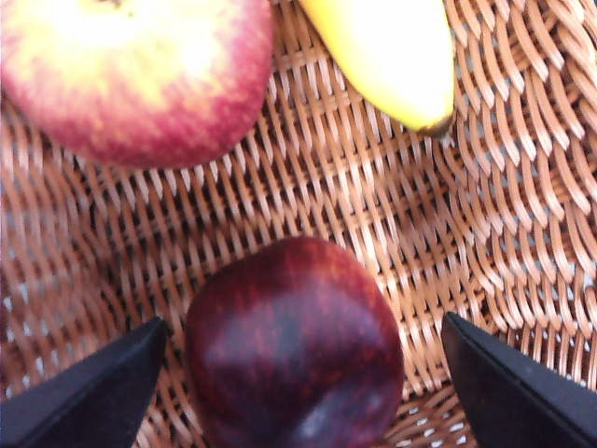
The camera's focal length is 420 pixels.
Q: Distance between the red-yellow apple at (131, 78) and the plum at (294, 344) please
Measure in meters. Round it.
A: approx 0.07 m
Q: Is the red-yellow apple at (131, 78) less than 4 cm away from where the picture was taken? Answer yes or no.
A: No
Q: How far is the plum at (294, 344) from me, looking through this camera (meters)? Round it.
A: I'd say 0.10 m.
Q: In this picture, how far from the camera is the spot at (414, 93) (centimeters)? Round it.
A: Approximately 13 cm.
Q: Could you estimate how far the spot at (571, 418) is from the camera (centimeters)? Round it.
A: It's 7 cm away.
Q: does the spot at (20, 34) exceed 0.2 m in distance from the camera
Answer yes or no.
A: No
